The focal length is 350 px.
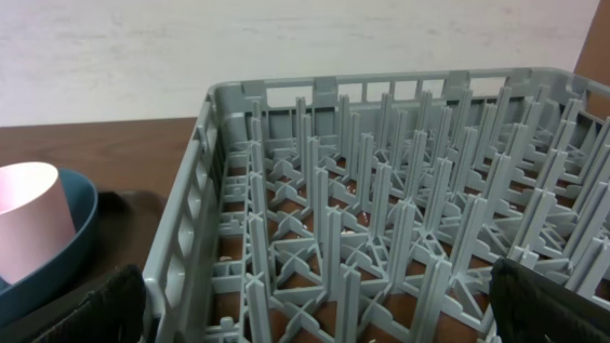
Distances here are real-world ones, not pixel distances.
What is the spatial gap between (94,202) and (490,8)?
59.7 centimetres

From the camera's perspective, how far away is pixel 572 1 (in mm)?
537

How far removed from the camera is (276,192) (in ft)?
1.272

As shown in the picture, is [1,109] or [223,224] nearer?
[223,224]

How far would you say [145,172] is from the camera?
0.454 metres

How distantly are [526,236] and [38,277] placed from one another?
37.6 centimetres

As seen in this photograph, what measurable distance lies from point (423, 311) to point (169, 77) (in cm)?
50.3

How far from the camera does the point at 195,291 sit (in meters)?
0.241

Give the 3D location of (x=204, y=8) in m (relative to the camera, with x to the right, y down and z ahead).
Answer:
(-0.146, -0.238, 0.506)

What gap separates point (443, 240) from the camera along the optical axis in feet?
1.057

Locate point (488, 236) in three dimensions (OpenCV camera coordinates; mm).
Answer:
(168, 59, 319)

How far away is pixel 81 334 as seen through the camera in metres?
0.072

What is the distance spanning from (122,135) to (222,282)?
0.363m

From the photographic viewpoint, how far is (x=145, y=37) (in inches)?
20.52

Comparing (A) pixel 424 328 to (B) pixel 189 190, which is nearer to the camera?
(A) pixel 424 328

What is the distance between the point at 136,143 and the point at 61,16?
208 millimetres

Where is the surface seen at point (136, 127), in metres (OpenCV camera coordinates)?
(-0.272, -0.072, 0.567)

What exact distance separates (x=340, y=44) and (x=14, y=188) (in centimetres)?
44.6

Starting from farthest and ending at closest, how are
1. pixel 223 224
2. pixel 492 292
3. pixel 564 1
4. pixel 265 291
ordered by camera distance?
pixel 564 1, pixel 223 224, pixel 265 291, pixel 492 292

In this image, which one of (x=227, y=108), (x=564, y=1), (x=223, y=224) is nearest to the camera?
(x=223, y=224)

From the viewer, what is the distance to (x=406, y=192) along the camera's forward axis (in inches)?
14.76

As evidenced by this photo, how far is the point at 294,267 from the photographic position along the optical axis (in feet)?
0.972

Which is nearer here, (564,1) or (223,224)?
(223,224)
